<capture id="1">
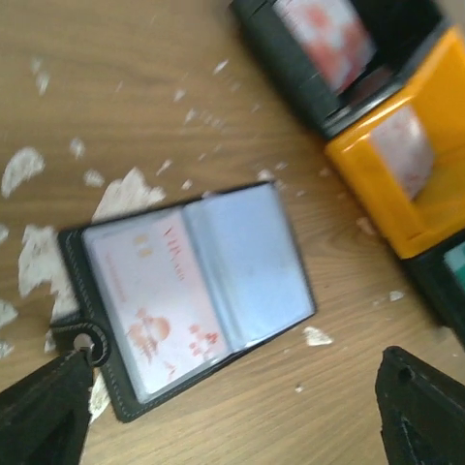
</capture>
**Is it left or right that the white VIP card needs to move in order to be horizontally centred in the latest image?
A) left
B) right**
B

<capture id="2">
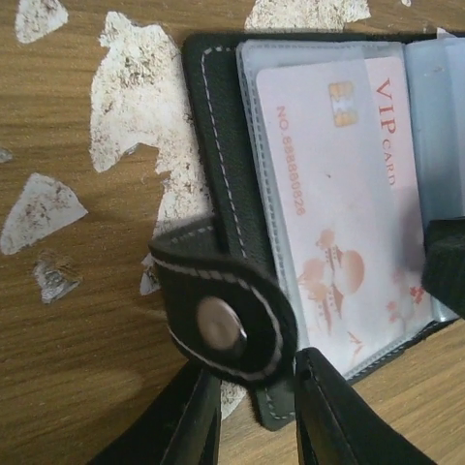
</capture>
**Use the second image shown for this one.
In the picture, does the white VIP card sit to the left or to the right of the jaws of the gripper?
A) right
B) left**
A

